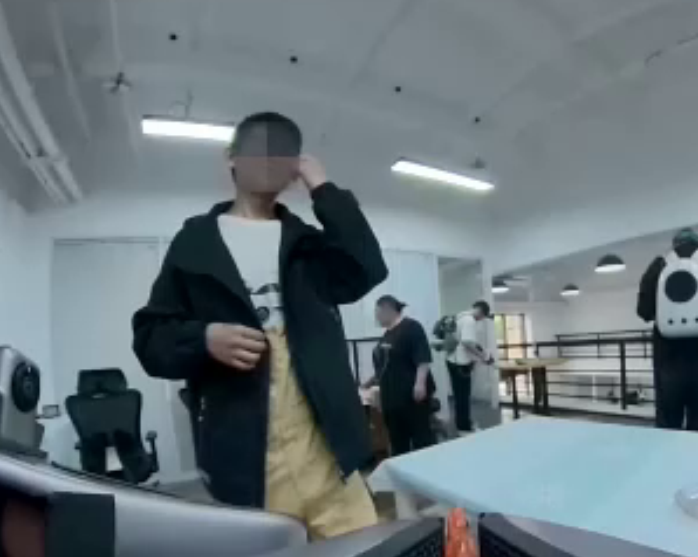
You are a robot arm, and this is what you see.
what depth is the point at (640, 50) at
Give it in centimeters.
215.1 centimeters
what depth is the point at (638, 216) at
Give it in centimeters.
280.1 centimeters
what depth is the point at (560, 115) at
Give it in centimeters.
325.4 centimeters
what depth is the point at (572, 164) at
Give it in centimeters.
353.8 centimeters
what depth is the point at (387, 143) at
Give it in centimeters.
404.4 centimeters
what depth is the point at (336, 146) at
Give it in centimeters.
410.3 centimeters
